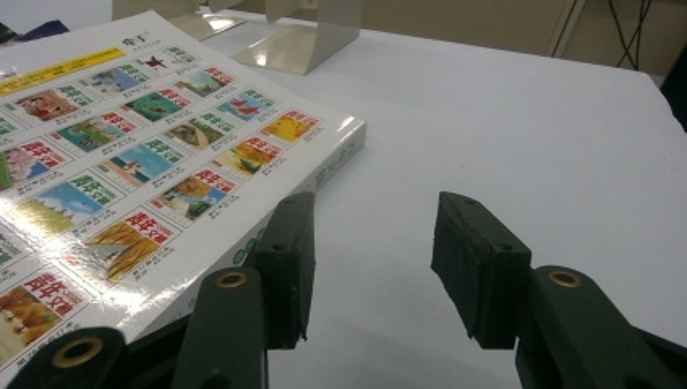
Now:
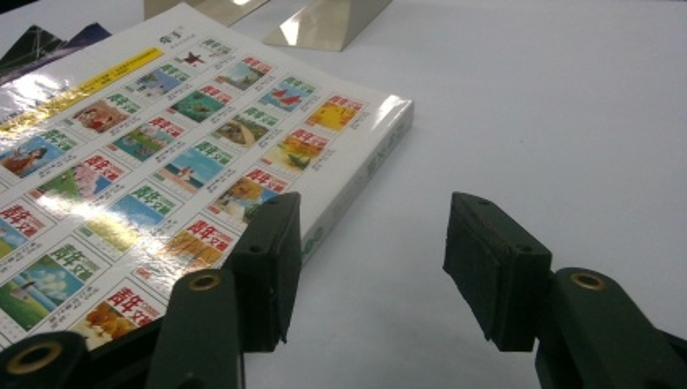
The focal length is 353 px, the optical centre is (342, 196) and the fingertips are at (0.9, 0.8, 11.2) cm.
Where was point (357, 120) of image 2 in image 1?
[311, 134]
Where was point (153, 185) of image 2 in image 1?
[94, 175]
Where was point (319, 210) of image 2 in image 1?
[264, 212]
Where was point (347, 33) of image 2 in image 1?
[311, 60]
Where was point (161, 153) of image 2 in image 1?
[108, 146]
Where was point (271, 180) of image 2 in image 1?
[220, 181]
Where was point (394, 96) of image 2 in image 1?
[349, 116]
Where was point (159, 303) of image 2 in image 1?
[83, 291]
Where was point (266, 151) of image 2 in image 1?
[218, 154]
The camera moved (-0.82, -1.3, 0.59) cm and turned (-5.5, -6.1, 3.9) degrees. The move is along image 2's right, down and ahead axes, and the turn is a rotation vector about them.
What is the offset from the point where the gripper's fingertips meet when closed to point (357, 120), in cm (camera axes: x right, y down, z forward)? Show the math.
Match in image 1: (311, 134)
Lens distortion: small
Without the rotation = (311, 134) rotated by (5.5, 6.1, -3.9) degrees = (343, 100)
Shift in y = 100 − 120 = -20 px
Pixels from centre = 100 − 196 = -96 px
Depth = (focal length × move down − pixels from centre × move ahead) / shift = (353 × (-1.3) − (-96) × 0.59) / (-20) = (-458.9 − (-56.64)) / (-20) = -402.26 / (-20) = 20.1 cm
Right of the camera = (x − centre x) × depth / focal length = (357 − 342) × 20.1 / 353 = 0.9 cm
Down from the camera = (y − centre y) × depth / focal length = (120 − 196) × 20.1 / 353 = -4.3 cm
From the fingertips = (right, down, depth) − fingertips = (0.9, -4.3, 20.1) − (0.9, 0.8, 11.2) = (0.0, -5.1, 8.9) cm
Would closing now pinch that exact spot? no
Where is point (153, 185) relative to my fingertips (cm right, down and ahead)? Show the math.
Match in image 1: (94, 175)
Lens distortion: small
Without the rotation = (94, 175) rotated by (5.5, 6.1, -3.9) degrees = (143, 158)
Shift in y = 158 − 185 = -27 px
Pixels from centre = 158 − 196 = -38 px
Depth = (focal length × move down − pixels from centre × move ahead) / shift = (353 × (-1.3) − (-38) × 0.59) / (-27) = (-458.9 − (-22.42)) / (-27) = -436.48 / (-27) = 16.2 cm
Right of the camera = (x − centre x) × depth / focal length = (153 − 342) × 16.2 / 353 = -8.7 cm
Down from the camera = (y − centre y) × depth / focal length = (185 − 196) × 16.2 / 353 = -0.5 cm
From the fingertips = (right, down, depth) − fingertips = (-8.7, -0.5, 16.2) − (0.9, 0.8, 11.2) = (-9.6, -1.3, 5.0) cm
Would closing now pinch that exact spot? no
